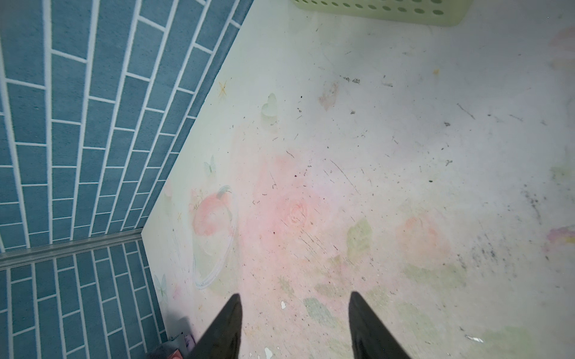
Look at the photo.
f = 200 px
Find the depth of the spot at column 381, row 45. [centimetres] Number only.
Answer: 21.3
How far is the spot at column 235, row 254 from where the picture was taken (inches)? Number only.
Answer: 15.3
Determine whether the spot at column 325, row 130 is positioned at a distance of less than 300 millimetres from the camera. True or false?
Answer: True
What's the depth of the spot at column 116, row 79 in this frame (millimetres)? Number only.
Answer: 344
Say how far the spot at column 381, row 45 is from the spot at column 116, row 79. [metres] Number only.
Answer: 0.415
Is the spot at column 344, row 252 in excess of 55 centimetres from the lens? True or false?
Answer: False
